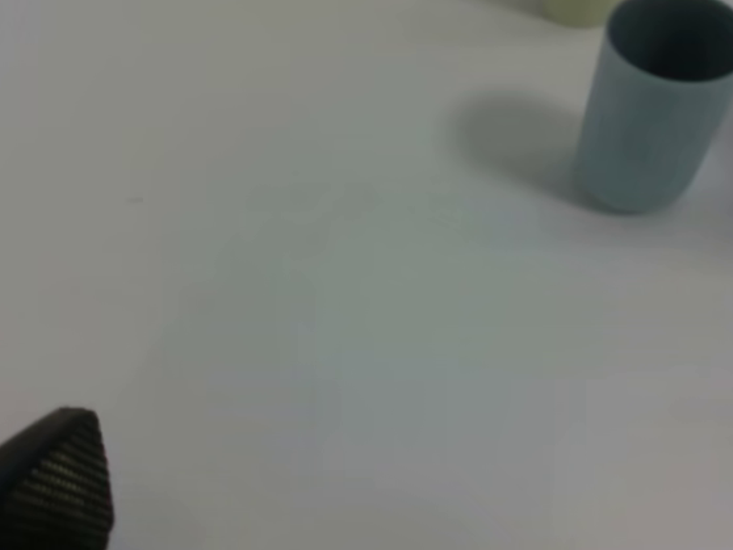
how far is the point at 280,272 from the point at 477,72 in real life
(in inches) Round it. 8 in
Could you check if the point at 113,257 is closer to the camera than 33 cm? no
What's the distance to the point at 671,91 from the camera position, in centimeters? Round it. 37 cm
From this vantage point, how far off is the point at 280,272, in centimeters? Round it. 43 cm
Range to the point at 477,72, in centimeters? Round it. 52 cm
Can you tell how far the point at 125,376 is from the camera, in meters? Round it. 0.39 m
